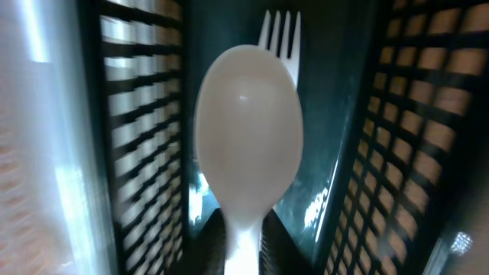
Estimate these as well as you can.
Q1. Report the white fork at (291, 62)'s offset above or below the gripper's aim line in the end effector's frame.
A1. Go 5.2 cm up.

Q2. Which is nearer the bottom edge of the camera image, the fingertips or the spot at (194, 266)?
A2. The spot at (194, 266) is nearer the bottom of the camera image than the fingertips.

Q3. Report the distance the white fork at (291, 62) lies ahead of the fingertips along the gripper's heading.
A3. The white fork at (291, 62): 6.7 cm.

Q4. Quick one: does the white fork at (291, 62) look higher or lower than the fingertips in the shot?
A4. In the shot, the white fork at (291, 62) appears higher than the fingertips.

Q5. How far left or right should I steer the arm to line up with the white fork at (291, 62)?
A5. Best guess: 2.6 cm right.

